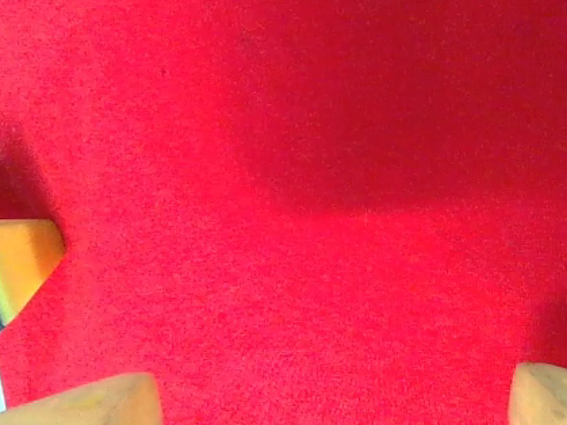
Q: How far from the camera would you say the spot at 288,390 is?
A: 16.7 cm.
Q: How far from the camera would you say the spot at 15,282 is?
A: 18.5 cm.
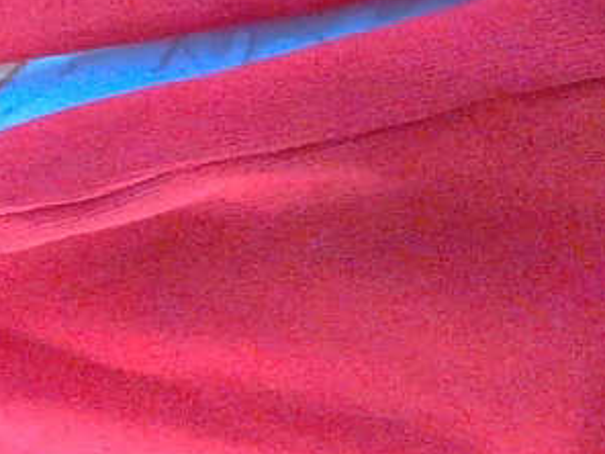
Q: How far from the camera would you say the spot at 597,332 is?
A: 11.4 cm.
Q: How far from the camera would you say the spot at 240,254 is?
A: 13.0 cm.
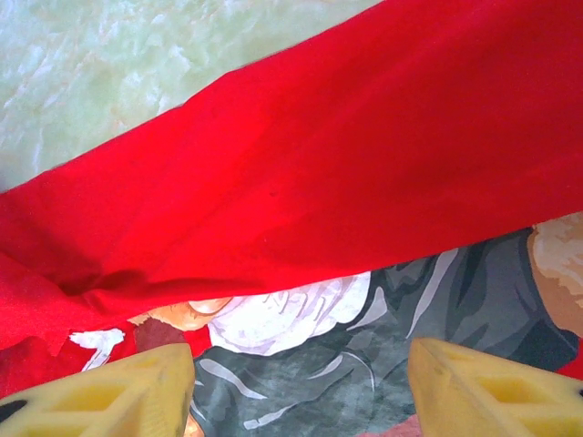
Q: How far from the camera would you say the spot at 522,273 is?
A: 13.4 cm.
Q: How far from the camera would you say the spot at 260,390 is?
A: 18.0 cm.
